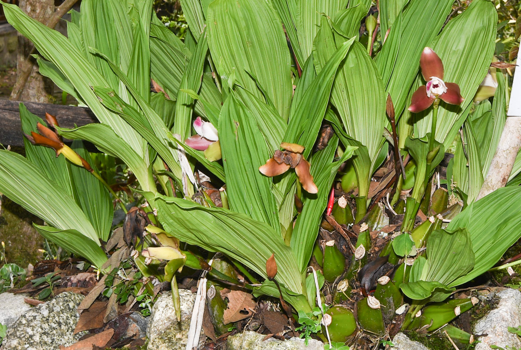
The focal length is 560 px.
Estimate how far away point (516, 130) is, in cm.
85.7
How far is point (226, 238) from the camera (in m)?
0.787
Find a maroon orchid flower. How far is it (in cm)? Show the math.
Position in the image: (433, 84)
Opposite edges: (430, 106), (431, 48)
Size in the image = √((431 − 430)² + (106 − 48)²) = 58 px
Physical size ≈ 8.3 cm
Distance = focal length × physical size ÷ size in the image = 560 × 8.3 ÷ 58 = 80.1 cm
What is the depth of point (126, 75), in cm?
98.6
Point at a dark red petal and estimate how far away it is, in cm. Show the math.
Position in the image: (305, 176)
Opposite edges: (300, 161), (312, 192)
Size in the image = √((312 − 300)² + (192 − 161)²) = 33 px
Physical size ≈ 4.6 cm
Distance = focal length × physical size ÷ size in the image = 560 × 4.6 ÷ 33 = 78.1 cm
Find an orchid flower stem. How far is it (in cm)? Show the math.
Position in the image: (433, 124)
Opposite edges: (430, 152), (436, 98)
Size in the image = √((436 − 430)² + (152 − 98)²) = 54 px
Physical size ≈ 7.9 cm
Distance = focal length × physical size ÷ size in the image = 560 × 7.9 ÷ 54 = 81.9 cm
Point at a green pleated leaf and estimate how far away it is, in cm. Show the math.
Position in the image: (356, 104)
Opposite edges: (324, 20), (367, 193)
Size in the image = √((367 − 324)² + (193 − 20)²) = 178 px
Physical size ≈ 27.4 cm
Distance = focal length × physical size ÷ size in the image = 560 × 27.4 ÷ 178 = 86.2 cm
